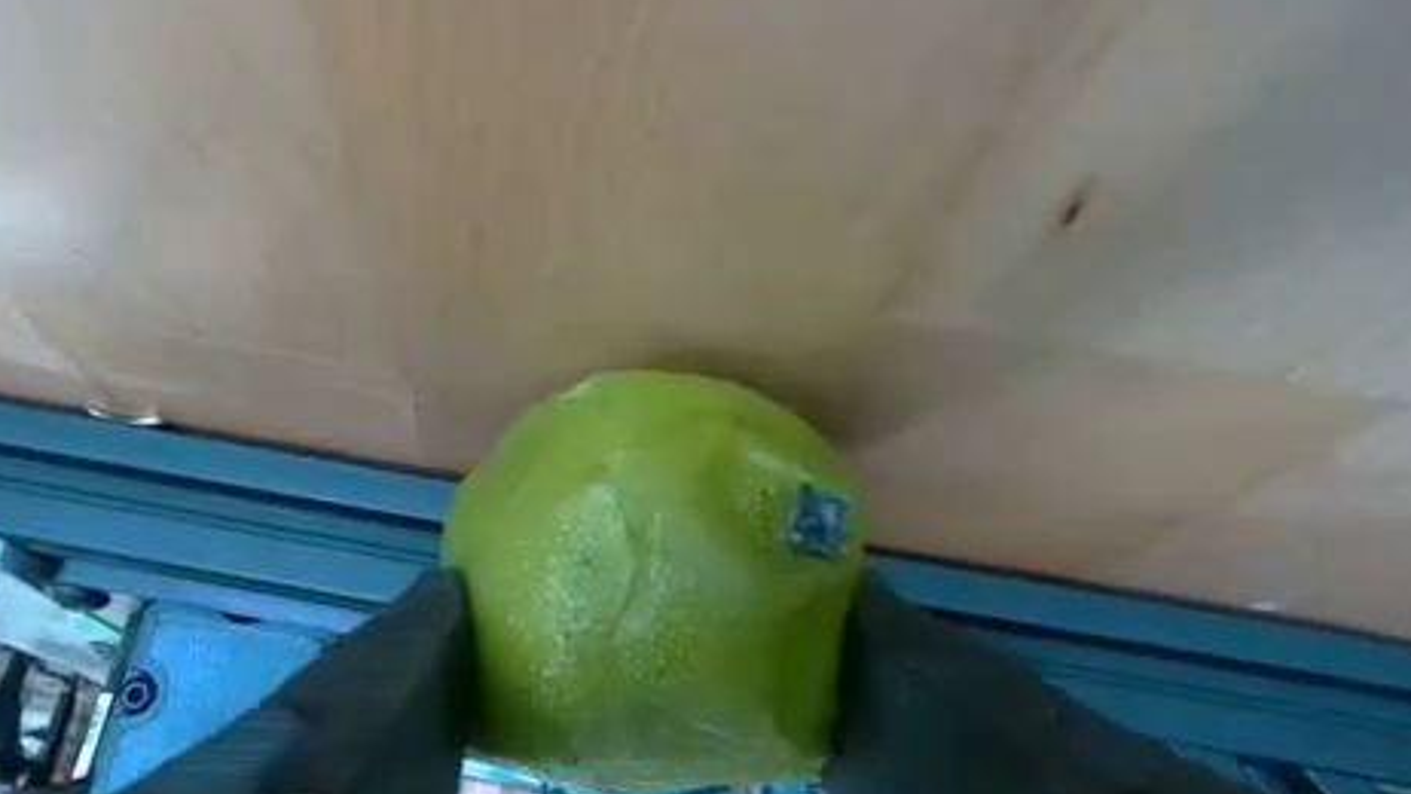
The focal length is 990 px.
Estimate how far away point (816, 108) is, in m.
0.07
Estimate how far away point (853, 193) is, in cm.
7.7
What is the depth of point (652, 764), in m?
0.10
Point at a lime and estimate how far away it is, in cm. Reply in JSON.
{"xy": [658, 517], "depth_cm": 9.1}
